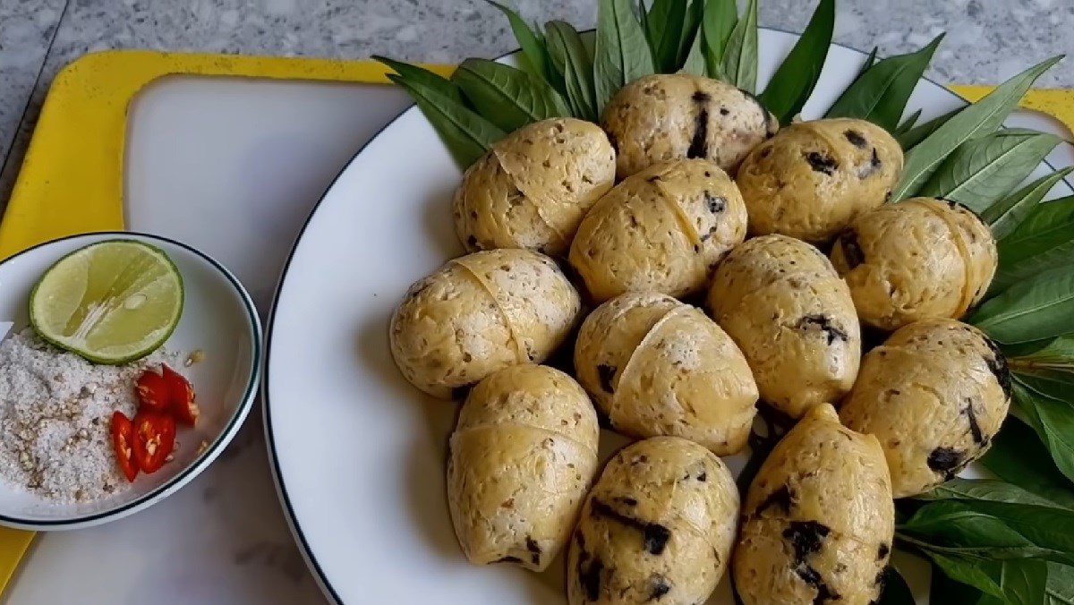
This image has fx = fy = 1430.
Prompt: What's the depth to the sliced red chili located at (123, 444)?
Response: Seen from the camera, the sliced red chili located at (123, 444) lies at a depth of 378mm.

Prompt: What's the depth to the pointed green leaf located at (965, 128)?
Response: Seen from the camera, the pointed green leaf located at (965, 128) lies at a depth of 429mm.

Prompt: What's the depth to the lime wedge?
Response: Seen from the camera, the lime wedge lies at a depth of 401mm.

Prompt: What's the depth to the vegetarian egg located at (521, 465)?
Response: Seen from the camera, the vegetarian egg located at (521, 465) lies at a depth of 349mm.

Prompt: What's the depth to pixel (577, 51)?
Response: Seen from the camera, pixel (577, 51) lies at a depth of 454mm.

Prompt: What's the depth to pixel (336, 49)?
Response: Seen from the camera, pixel (336, 49) lies at a depth of 503mm.

